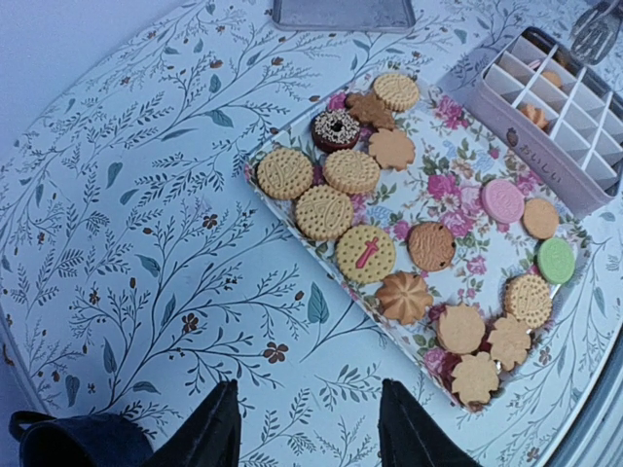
The three-part move needed to put the fingertips on the floral tray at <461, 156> is 14.7cm right, 2.5cm up and 23.3cm forward.
Distance from the fingertips to the brown chip cookie at <431, 238>: 20.0cm.
